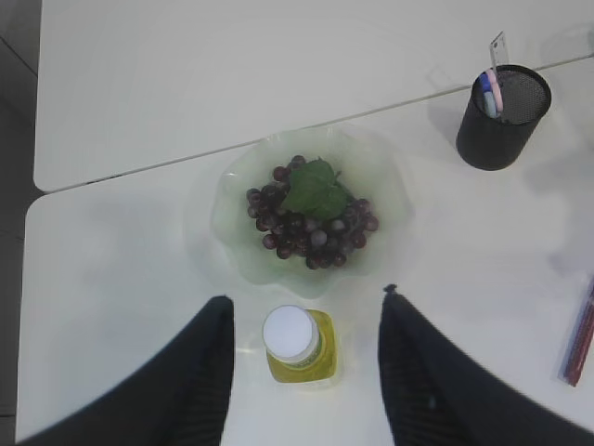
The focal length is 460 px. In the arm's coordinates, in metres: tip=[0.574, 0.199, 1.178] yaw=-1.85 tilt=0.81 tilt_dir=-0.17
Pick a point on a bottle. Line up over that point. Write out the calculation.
Bottle: at (300, 339)
Spot straight below the gripper: (345, 401)
Offset right in the image ≈ -0.026 m
Offset up in the image ≈ 0.032 m
Image right, in the arm's axes = (cos(yaw), sin(yaw)) = (cos(-1.85), sin(-1.85)) = (-0.276, -0.961)
Image up, in the arm's axes = (-sin(yaw), cos(yaw)) = (0.961, -0.276)
Move = offset right · image right + offset up · image up = -0.026 · (-0.276, -0.961) + 0.032 · (0.961, -0.276) = (0.038, 0.016) m
Target = tip + move = (0.574, 0.199) + (0.038, 0.016) = (0.612, 0.215) m
Length of the move = √(0.038² + 0.016²) = 0.041 m
Lined up before moving (within 0.02 m)? 0.041 ≥ 0.02, so no
